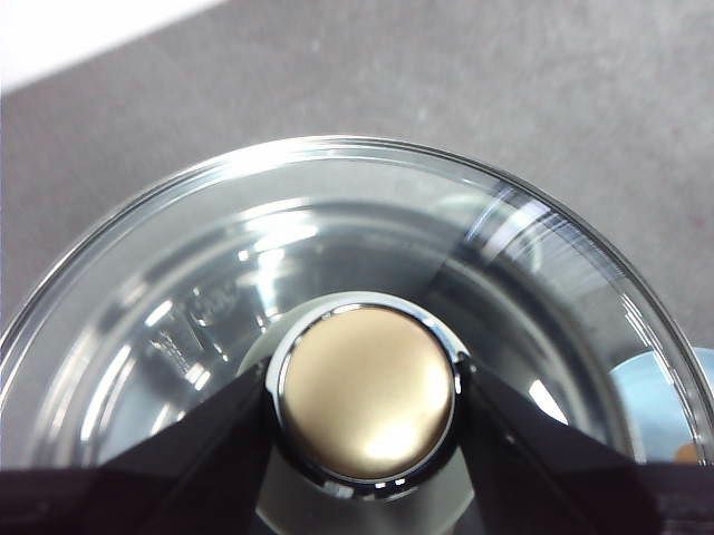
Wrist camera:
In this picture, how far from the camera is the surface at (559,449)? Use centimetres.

8.3 cm

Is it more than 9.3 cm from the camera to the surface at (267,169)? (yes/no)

Yes

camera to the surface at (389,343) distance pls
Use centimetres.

11.2 cm

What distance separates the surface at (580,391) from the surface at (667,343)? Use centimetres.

3.1 cm

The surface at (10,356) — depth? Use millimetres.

150 mm

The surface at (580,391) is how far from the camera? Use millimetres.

170 mm

